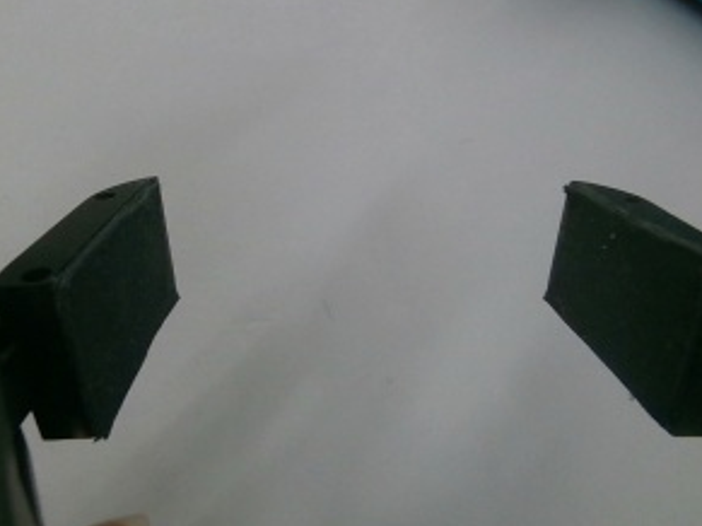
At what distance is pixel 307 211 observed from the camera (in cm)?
17.2

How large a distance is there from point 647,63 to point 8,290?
0.244 meters

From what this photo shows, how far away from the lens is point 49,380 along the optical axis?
7.3 cm

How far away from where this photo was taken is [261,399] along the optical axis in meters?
0.146

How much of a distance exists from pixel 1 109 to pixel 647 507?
236mm

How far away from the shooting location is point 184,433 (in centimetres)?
13.9

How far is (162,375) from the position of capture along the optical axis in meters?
0.144

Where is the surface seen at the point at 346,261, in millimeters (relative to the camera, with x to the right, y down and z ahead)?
(-2, 0, 166)

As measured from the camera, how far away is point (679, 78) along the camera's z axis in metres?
0.220

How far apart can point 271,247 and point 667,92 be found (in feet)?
0.571

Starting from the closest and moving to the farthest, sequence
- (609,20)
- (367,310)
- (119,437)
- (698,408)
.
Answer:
(698,408), (119,437), (367,310), (609,20)

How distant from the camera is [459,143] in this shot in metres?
0.191

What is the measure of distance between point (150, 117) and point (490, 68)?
0.428 feet

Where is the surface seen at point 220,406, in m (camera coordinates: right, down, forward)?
(-0.036, 0.040, 0.143)

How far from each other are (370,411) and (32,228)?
4.56 inches

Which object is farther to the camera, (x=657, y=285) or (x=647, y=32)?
(x=647, y=32)

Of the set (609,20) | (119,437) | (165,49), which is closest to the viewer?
(119,437)

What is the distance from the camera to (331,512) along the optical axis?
137mm

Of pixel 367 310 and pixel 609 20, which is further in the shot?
pixel 609 20

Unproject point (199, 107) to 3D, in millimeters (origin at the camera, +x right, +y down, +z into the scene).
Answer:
(-54, -55, 182)

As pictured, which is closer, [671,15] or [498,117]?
[498,117]

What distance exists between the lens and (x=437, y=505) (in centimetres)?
14.1

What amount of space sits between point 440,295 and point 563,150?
0.257 ft
